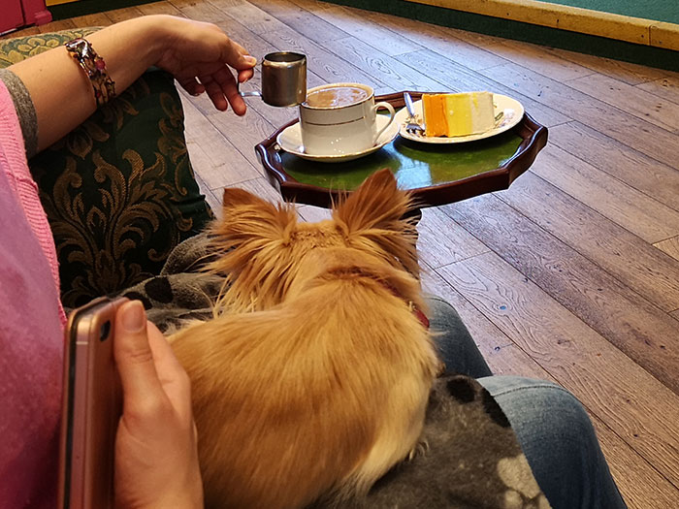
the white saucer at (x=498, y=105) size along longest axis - 0.2 m
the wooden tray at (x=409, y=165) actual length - 0.4 m
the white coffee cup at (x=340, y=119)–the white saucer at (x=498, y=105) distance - 0.3 m
